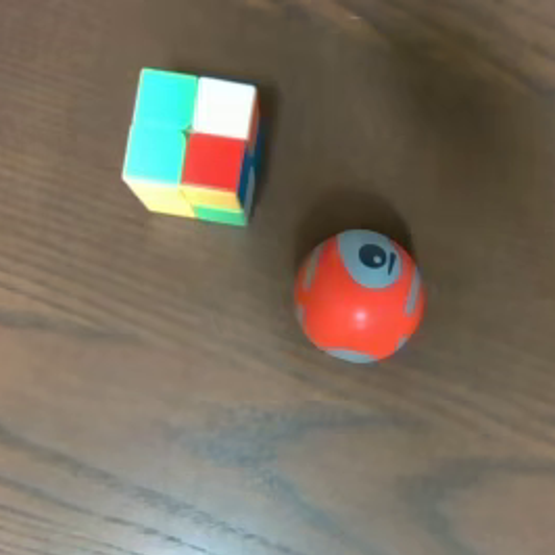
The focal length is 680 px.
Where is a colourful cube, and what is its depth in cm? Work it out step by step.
Position in the image: (199, 138)
Edge pixels: (182, 216), (207, 79)
Size in pixels = sqrt((207 - 182)**2 + (216 - 79)**2) = 139 px
True size ~ 6.3 cm
Depth = focal length * true size / size in pixels = 680 * 6.3 / 139 = 30.8 cm
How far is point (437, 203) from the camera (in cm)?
34.4
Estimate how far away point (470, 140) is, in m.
0.35
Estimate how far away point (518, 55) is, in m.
0.35
